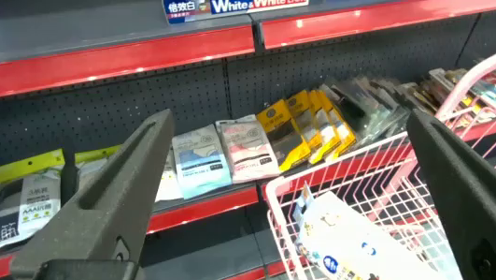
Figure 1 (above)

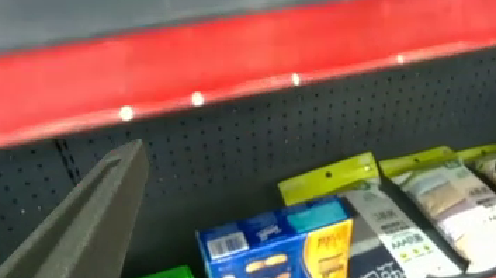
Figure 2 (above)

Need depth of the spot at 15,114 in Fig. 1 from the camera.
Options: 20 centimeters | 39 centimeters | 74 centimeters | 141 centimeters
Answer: 74 centimeters
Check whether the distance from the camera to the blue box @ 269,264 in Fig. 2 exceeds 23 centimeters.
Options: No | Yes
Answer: Yes
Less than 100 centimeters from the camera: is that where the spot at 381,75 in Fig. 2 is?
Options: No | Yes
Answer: Yes
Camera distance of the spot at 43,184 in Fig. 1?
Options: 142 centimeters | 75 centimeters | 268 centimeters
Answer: 75 centimeters
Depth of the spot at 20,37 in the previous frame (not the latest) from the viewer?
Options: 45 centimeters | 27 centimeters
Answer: 45 centimeters
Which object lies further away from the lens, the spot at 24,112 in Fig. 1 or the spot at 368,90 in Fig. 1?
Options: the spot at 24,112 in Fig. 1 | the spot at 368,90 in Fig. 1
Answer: the spot at 368,90 in Fig. 1
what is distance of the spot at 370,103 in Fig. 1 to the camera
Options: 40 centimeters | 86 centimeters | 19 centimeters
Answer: 86 centimeters
